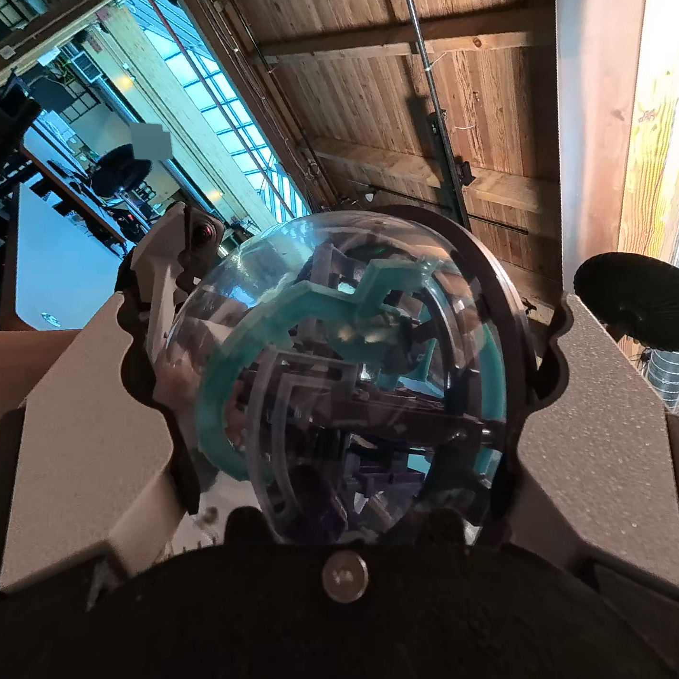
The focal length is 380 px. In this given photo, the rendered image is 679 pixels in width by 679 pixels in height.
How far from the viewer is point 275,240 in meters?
0.146

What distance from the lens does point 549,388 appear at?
3.76 inches

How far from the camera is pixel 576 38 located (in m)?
1.441

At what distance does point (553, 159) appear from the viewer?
2.817m

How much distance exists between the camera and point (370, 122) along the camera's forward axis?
4.186m

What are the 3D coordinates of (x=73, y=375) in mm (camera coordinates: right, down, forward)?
(-59, 7, 87)

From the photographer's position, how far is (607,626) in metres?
0.048

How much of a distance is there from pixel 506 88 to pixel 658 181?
137.0 cm

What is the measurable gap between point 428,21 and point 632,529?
11.989 ft

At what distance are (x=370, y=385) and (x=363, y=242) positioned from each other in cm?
5.1

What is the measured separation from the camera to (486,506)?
0.370 feet

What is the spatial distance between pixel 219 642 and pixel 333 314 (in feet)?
0.296

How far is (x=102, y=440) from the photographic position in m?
0.074

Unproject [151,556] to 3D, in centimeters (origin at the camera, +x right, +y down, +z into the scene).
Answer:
(-3.2, 3.6, 6.9)

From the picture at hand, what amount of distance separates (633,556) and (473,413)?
0.190 feet

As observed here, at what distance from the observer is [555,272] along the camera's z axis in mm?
3791

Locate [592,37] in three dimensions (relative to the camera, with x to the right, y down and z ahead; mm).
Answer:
(1089, -1305, 1527)
